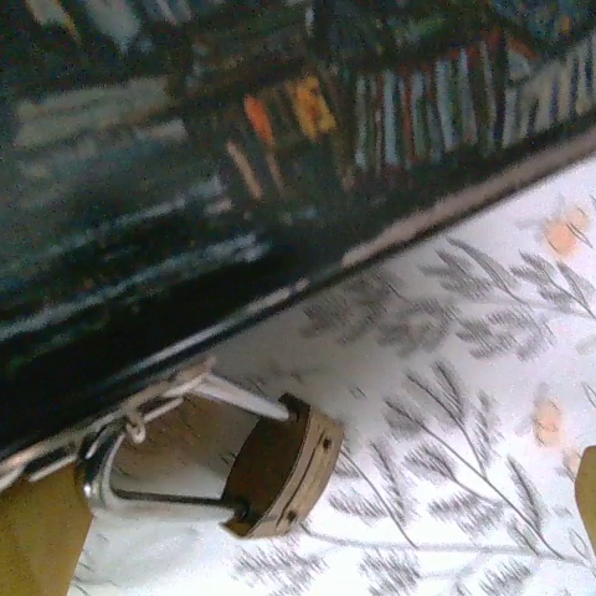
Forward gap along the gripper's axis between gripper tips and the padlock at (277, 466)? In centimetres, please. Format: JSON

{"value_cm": 1.5}

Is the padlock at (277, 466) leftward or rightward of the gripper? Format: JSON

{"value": "left"}

